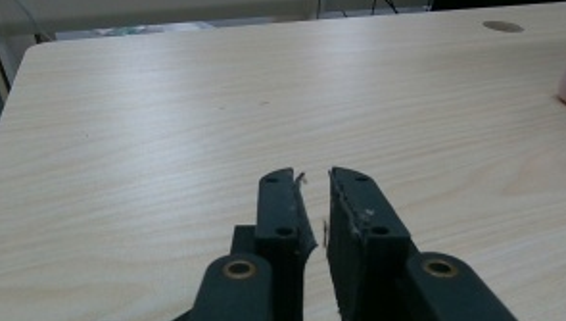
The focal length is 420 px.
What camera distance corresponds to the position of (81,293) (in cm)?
16.6

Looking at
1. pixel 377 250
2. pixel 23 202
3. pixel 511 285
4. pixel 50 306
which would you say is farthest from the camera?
pixel 23 202

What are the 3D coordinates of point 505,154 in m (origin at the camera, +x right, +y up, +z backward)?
(0.148, 0.004, -0.276)

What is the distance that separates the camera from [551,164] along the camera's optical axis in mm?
270

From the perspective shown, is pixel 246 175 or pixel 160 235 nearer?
pixel 160 235

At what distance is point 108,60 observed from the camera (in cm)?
38.1

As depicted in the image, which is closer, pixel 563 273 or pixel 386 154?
pixel 563 273

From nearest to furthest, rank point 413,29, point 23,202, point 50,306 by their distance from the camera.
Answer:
1. point 50,306
2. point 23,202
3. point 413,29

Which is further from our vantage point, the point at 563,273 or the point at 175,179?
the point at 175,179

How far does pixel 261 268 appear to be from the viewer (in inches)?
2.67

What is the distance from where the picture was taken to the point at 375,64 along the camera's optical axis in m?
0.406

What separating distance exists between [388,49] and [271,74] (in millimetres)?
150

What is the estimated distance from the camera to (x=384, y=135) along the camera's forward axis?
29.0 centimetres

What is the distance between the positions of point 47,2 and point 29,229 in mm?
1457

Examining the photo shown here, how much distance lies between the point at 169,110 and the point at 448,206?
19.9 centimetres

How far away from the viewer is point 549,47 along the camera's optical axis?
1.556 feet

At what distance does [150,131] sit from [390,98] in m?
0.189

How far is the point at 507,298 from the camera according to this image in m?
0.175

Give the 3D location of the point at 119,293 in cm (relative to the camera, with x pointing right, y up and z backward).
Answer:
(-6.6, -5.4, -16.7)

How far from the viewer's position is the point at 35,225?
197 millimetres

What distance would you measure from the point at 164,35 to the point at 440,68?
283 millimetres

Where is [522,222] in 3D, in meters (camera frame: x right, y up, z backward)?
(0.126, -0.032, -0.218)

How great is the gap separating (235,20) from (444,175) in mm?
1556
